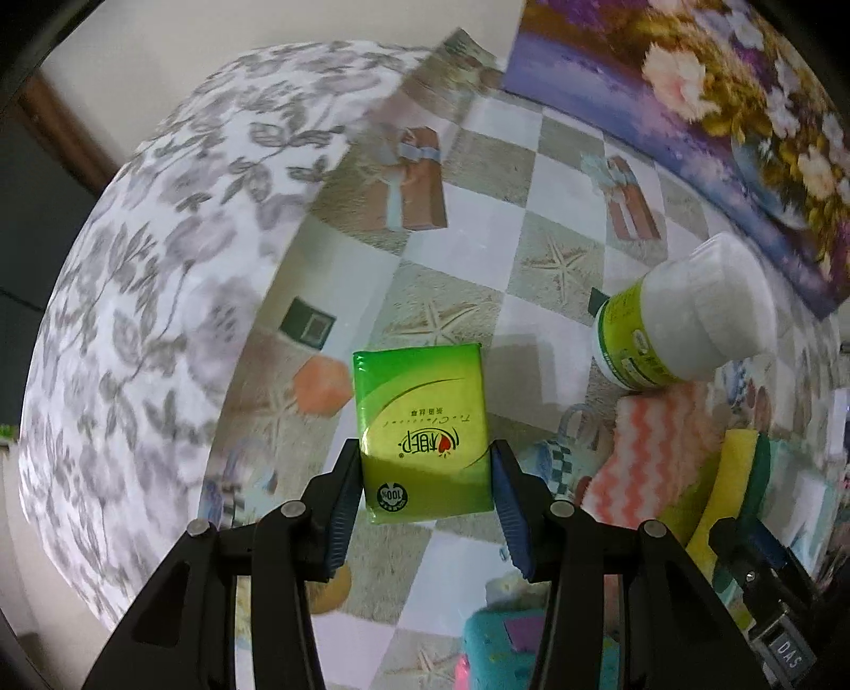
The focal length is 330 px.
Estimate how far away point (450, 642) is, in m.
0.139
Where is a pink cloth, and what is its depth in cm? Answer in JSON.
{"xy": [665, 434], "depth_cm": 13.3}
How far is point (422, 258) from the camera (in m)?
0.178
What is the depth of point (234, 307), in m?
0.171
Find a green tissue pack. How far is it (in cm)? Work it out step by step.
Location: (420, 398)
Edge pixels: (415, 347), (430, 519)
Span in the image = sqrt((430 - 415)^2 + (519 - 347)^2) = 173 px
True span: about 6.2 cm
Depth = focal length * true span / span in the image = 330 * 6.2 / 173 = 11.8 cm
